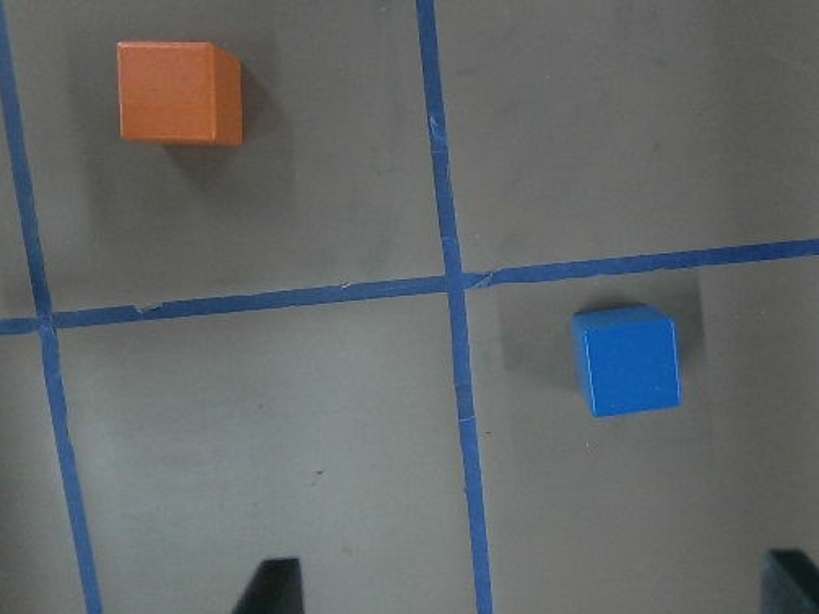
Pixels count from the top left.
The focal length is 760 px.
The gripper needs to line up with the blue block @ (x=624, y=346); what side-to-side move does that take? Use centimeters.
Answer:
right by 6.9
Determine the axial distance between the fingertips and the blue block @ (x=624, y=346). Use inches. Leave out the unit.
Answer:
9.7
